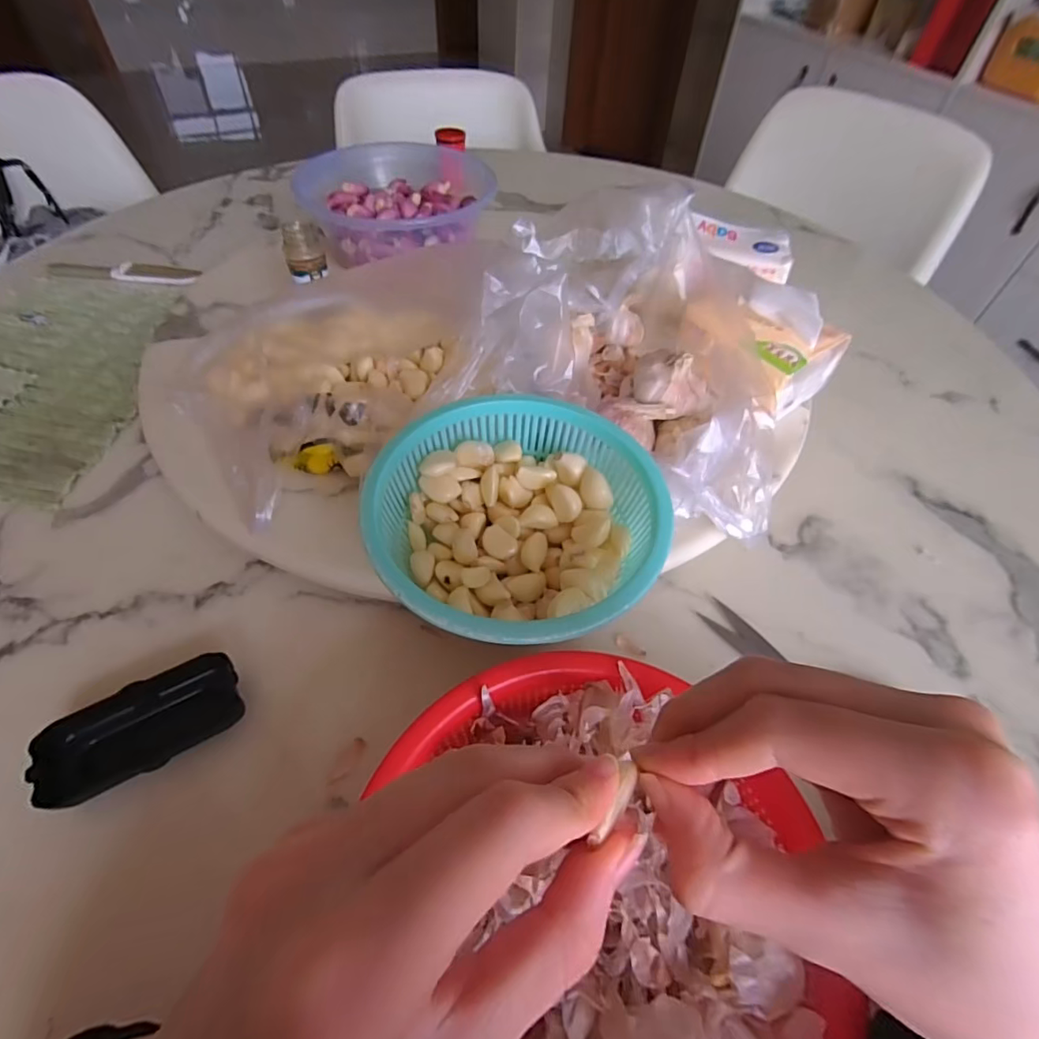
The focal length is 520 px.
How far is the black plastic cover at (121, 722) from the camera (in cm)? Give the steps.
Edges: (24, 780), (238, 682)
Real size ≈ 14.8 cm
Size in the image = √((238 − 24)² + (780 − 682)²) = 235 px
Distance = focal length × real size / size in the image = 520 × 14.8 / 235 = 32.7 cm
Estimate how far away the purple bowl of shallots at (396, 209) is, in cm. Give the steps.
Edges: (308, 217), (490, 169)
Real size ≈ 22.6 cm
Size in the image = √((490 − 308)² + (217 − 169)²) = 188 px
Distance = focal length × real size / size in the image = 520 × 22.6 / 188 = 62.5 cm
